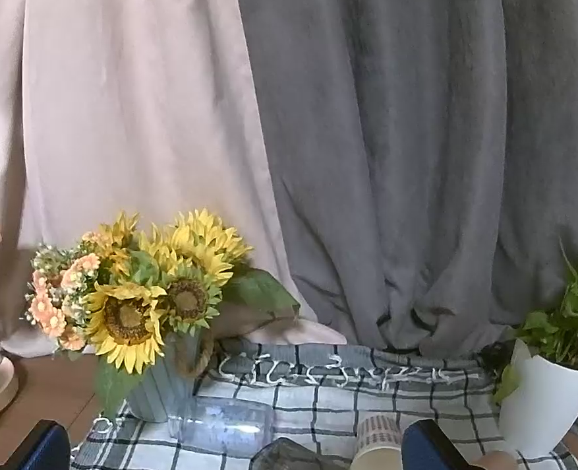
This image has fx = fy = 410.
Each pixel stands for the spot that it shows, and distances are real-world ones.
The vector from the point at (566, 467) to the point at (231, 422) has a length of 49.0 cm.
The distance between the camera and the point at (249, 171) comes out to 59.6 cm.
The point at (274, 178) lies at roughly 63.0 cm from the camera.
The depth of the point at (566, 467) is 40.8 cm.
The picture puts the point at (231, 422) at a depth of 45.7 cm.
